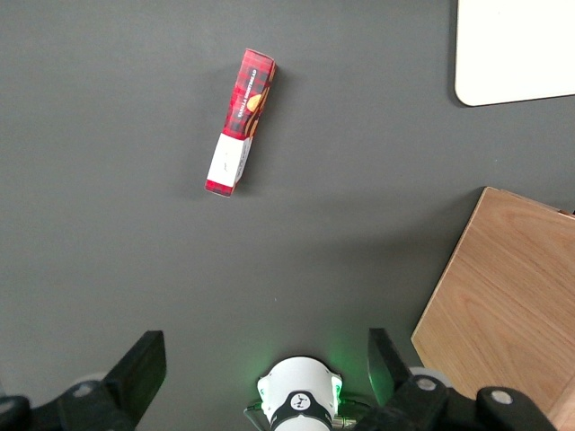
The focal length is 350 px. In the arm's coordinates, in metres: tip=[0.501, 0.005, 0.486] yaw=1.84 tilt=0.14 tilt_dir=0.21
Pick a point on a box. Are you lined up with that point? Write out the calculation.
Box: at (240, 120)
Going straight down, the gripper lands at: (283, 167)
Gap right in the image ≈ -0.059 m
Gap up in the image ≈ 0.085 m
Image right, in the arm's axes = (cos(yaw), sin(yaw)) = (cos(1.84), sin(1.84)) = (-0.266, 0.964)
Image up, in the arm's axes = (-sin(yaw), cos(yaw)) = (-0.964, -0.266)
Move = gap right · image right + gap up · image up = -0.059 · (-0.266, 0.964) + 0.085 · (-0.964, -0.266) = (-0.066, -0.079) m
Goal = tip + move = (0.501, 0.005) + (-0.066, -0.079) = (0.435, -0.074) m
Distance to move = √((-0.066)² + (-0.079)²) = 0.103 m
Lined up (within 0.02 m)? 0.103 ≥ 0.02, so no
